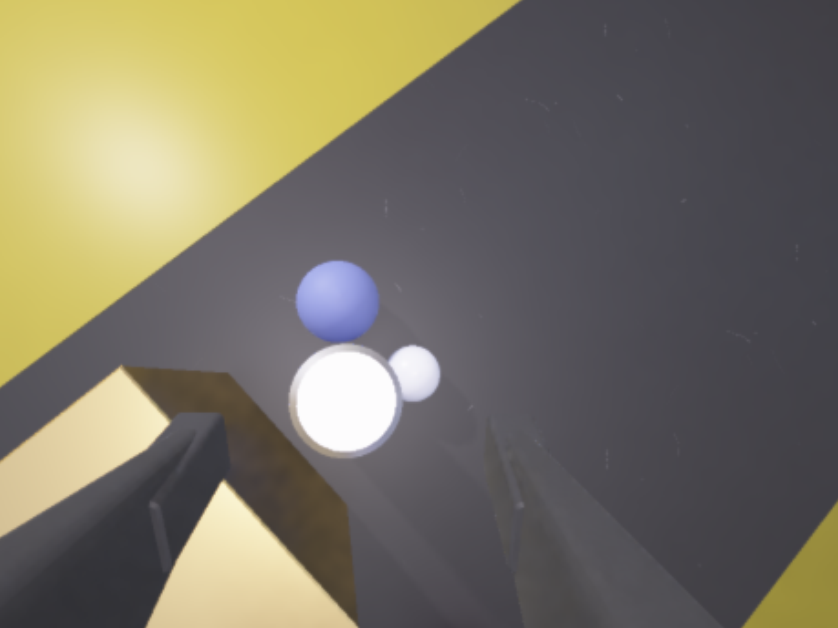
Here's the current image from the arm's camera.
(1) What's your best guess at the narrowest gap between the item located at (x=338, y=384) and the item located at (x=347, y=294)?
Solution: 0.4 in
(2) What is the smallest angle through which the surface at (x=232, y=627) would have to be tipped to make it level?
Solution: 0°
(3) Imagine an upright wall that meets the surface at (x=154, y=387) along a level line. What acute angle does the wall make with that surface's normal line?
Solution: 89°
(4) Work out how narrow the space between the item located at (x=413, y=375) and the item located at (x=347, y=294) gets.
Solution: 1.0 in
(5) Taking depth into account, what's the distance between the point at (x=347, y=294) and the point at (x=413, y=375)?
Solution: 2.8 in
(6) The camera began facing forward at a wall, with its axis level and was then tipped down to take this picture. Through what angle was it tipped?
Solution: 77°
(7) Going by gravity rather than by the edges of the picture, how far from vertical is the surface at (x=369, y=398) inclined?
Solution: 90°
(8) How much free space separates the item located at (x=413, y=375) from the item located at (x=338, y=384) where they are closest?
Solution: 0.2 in
